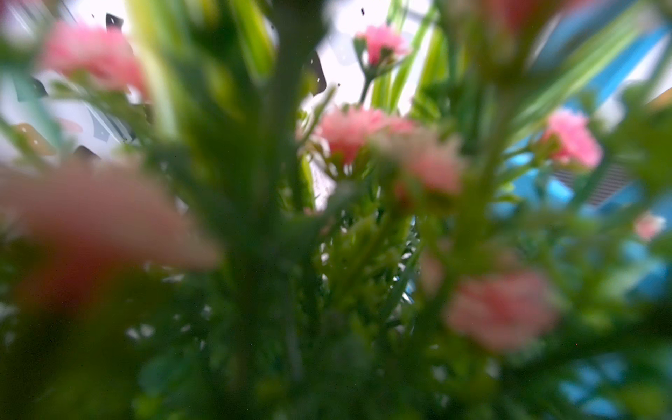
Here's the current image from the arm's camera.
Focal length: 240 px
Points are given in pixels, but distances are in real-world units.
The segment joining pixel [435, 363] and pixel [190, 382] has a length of 6.8 cm.
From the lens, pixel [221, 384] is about 6.9 cm away.
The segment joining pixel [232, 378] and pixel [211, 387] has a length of 0.6 cm.
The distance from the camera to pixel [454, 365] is 5.6 cm.
